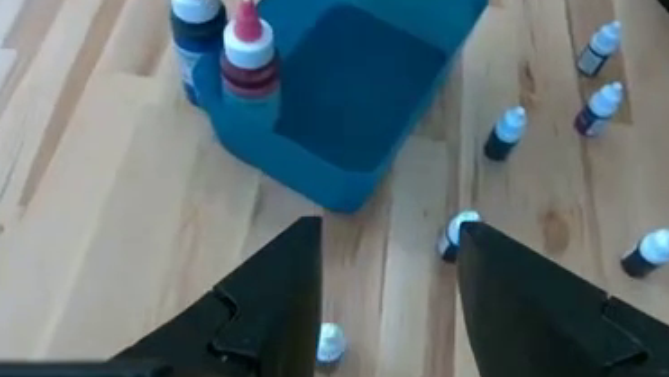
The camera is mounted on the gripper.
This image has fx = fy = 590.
left/right + up/down from the tool axis to the blue-topped food coloring bottle at 193,11
(Unit: centimeters) Format: JSON Positive means left and down.
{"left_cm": 9.8, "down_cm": -1.5}
The blue-topped food coloring bottle at 193,11: still ahead of the fingertips after they advance 43 cm in the direction they face? Format: JSON
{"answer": false}
Please say if the red-topped bottle at 249,51 is on the left or right of the tool. Format: JSON
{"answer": "left"}
Estimate the distance between the camera and the red-topped bottle at 249,51. (Unit: centimeters) Format: JSON
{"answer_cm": 31.4}
